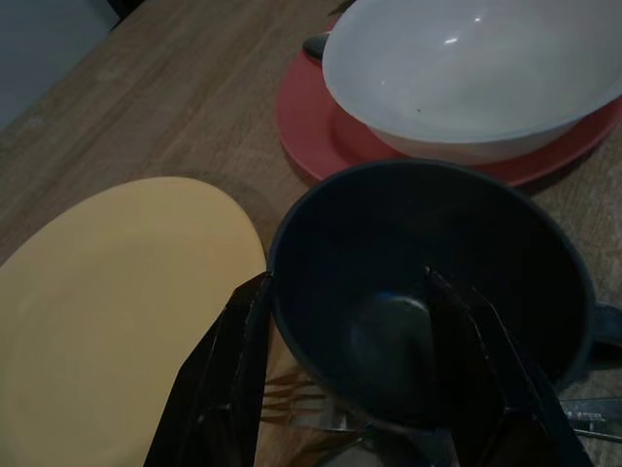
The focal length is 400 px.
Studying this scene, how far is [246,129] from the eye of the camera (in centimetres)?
29.2

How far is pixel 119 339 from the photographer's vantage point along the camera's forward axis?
0.704 feet

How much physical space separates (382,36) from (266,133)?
0.323ft

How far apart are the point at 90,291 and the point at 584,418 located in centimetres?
25.4

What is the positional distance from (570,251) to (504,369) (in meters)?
0.060

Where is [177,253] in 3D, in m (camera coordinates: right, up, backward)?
(-0.080, -0.012, -0.231)

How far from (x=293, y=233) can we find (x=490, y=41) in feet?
0.627

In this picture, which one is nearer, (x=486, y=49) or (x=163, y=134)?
(x=486, y=49)

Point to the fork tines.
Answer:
[293, 393]

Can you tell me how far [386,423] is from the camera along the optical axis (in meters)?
0.088

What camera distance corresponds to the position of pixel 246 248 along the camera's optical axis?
0.681 feet

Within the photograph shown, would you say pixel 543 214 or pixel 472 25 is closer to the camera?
pixel 543 214

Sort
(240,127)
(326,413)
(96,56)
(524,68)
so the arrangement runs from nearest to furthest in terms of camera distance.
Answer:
(326,413), (524,68), (240,127), (96,56)

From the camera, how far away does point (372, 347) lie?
0.145m

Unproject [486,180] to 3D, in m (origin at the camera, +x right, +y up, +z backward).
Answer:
(0.054, 0.016, -0.125)

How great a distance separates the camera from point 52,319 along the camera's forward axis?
9.31 inches

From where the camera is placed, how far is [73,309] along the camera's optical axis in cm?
23.7

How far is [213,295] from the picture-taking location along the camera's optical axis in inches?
8.09
